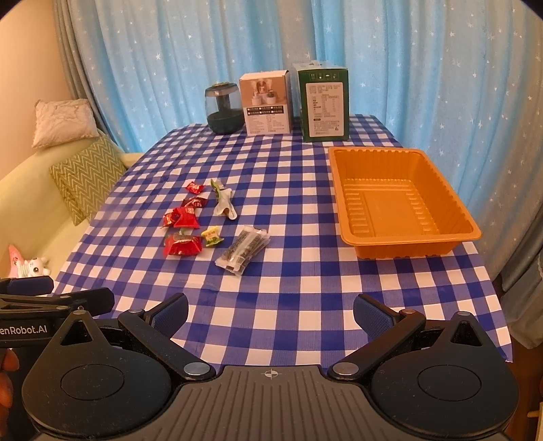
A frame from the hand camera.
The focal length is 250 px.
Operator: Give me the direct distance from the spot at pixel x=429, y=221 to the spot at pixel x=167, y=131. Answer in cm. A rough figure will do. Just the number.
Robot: 128
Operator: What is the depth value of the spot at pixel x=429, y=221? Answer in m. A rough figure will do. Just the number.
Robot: 0.39
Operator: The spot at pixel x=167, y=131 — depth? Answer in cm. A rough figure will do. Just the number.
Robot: 120
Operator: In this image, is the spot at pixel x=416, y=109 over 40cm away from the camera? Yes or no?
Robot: Yes.
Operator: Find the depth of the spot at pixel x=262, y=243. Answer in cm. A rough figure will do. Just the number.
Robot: 39
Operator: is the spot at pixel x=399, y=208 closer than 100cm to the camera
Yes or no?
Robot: Yes.
